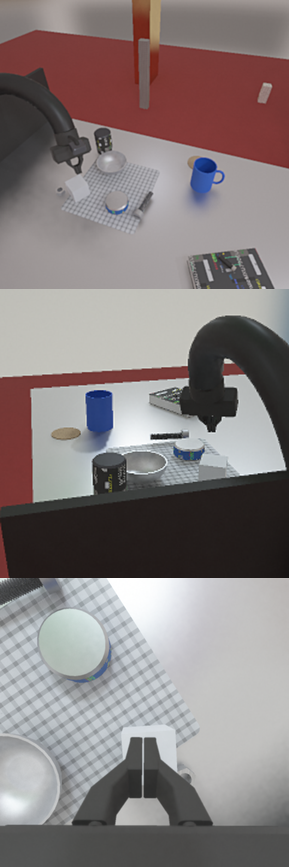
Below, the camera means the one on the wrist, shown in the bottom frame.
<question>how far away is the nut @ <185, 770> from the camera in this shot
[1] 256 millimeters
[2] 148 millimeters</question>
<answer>1</answer>
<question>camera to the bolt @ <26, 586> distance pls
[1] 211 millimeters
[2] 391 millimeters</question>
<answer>1</answer>
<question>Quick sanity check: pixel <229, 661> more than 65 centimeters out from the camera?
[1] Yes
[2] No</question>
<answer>2</answer>
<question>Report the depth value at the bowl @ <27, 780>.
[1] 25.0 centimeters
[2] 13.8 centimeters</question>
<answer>1</answer>
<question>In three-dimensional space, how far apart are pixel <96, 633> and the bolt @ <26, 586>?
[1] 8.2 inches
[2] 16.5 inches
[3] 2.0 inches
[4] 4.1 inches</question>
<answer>4</answer>
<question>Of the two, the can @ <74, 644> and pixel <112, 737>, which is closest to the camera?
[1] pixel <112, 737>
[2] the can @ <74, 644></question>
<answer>2</answer>
